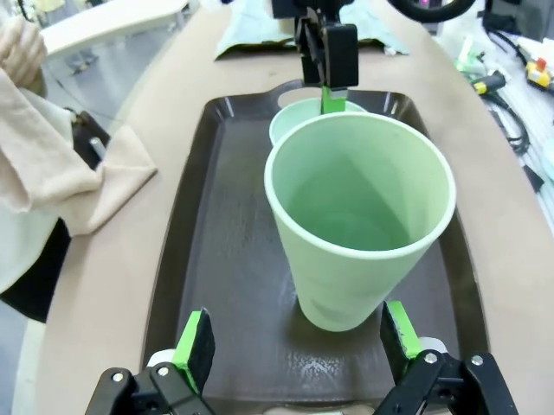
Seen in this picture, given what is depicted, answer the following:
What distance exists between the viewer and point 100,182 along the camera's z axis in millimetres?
368

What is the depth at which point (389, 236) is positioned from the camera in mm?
207

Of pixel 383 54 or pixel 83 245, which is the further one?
pixel 383 54

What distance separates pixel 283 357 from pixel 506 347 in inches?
8.29

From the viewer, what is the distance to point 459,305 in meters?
0.244

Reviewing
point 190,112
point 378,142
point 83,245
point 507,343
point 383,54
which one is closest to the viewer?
point 378,142

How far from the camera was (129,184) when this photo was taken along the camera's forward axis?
0.370 meters

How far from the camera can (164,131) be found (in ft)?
1.397

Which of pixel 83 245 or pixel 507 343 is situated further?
pixel 83 245

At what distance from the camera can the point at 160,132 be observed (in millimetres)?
427

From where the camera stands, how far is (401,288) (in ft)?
0.868

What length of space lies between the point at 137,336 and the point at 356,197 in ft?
0.747

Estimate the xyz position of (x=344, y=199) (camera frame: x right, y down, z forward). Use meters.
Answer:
(0.044, -0.009, 0.208)

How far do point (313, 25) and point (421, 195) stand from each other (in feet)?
0.681

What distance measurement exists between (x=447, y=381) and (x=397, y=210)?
0.404 feet

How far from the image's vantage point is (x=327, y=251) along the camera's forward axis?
0.114 meters

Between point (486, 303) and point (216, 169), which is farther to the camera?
point (216, 169)

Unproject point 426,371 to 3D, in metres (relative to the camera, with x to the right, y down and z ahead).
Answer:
(0.047, 0.050, 0.083)

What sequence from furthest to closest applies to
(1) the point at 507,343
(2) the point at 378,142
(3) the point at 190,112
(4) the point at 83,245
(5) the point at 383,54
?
1. (5) the point at 383,54
2. (3) the point at 190,112
3. (4) the point at 83,245
4. (1) the point at 507,343
5. (2) the point at 378,142

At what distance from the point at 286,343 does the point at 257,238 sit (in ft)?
0.352

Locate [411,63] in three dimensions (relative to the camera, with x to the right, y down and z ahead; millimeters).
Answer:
(247, -276, 501)

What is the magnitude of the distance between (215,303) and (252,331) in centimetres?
4.3

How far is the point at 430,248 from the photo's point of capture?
0.934 ft
